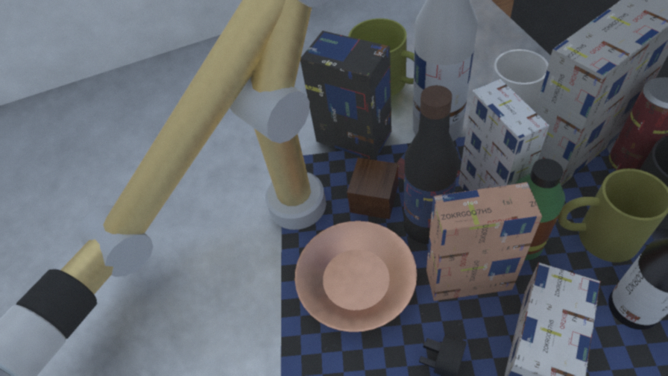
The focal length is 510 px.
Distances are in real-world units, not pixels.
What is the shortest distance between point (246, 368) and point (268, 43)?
0.363 meters

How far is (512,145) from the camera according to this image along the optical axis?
536 millimetres

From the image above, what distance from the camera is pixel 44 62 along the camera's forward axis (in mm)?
888

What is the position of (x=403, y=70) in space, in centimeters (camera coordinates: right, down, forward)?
(11.1, -18.7, 80.7)

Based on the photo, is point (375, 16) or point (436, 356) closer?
point (436, 356)

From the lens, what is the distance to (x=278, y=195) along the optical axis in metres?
0.660

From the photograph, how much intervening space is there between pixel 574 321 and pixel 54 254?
0.664m

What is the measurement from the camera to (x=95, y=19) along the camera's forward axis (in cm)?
86.7

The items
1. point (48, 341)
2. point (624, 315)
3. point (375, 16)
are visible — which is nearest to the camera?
point (48, 341)

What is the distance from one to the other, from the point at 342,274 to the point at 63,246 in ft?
1.318

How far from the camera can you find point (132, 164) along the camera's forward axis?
0.796 m

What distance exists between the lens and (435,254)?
1.792 ft

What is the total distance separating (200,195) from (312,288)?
0.776 ft

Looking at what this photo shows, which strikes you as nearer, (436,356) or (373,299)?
(436,356)

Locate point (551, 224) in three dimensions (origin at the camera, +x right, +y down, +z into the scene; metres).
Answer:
(0.243, 0.040, 0.566)

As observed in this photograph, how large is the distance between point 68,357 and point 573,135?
66.5 centimetres

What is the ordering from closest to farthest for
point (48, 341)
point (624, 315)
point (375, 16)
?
point (48, 341)
point (624, 315)
point (375, 16)

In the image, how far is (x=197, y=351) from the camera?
0.603 metres

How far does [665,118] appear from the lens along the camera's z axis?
59.0cm

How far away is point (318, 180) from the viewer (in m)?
0.692

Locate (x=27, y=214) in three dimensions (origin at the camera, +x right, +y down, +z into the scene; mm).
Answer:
(-460, 40, 757)

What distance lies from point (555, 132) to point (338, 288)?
33.0 centimetres
